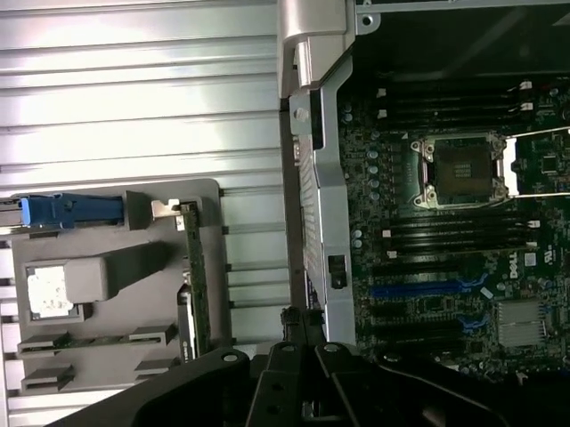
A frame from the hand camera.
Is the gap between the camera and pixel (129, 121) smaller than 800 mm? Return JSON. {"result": true}
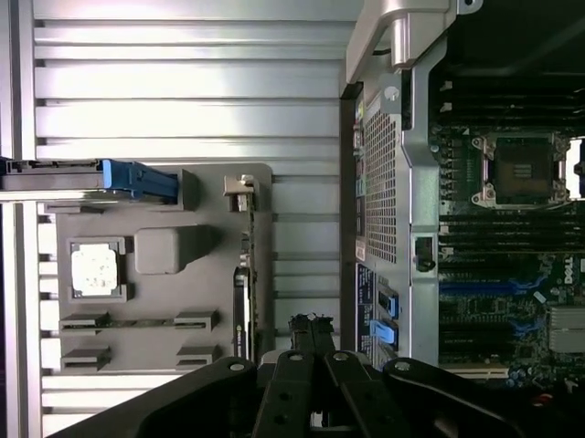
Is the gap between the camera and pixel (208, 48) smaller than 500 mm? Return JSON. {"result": true}
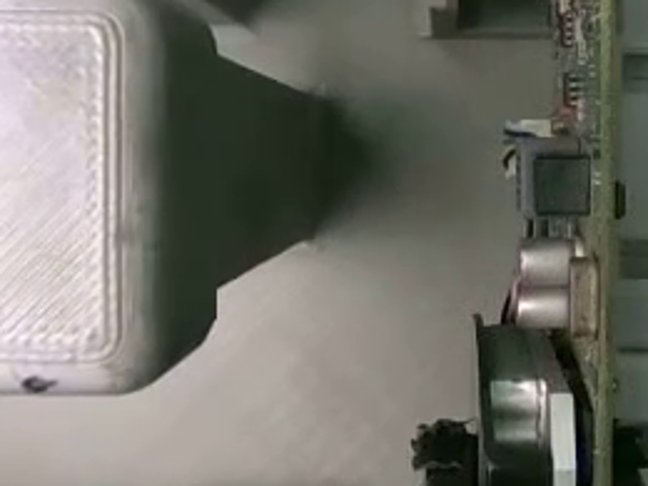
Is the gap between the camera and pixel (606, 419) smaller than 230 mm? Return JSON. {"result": true}
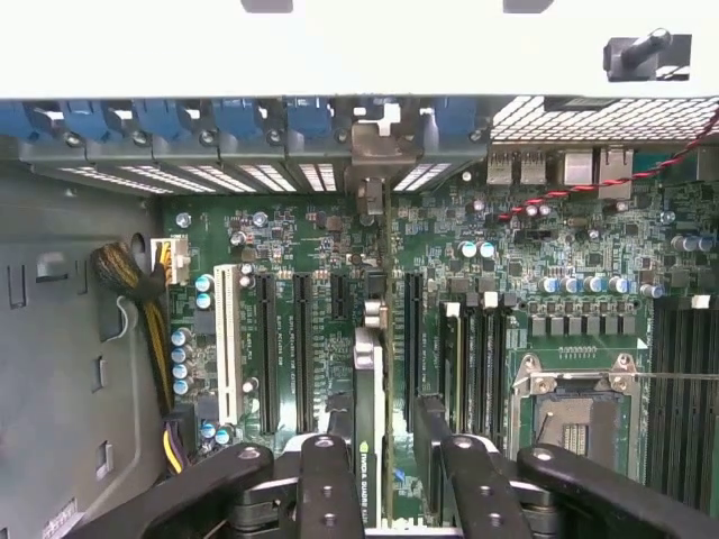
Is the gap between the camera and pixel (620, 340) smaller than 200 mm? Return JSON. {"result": false}
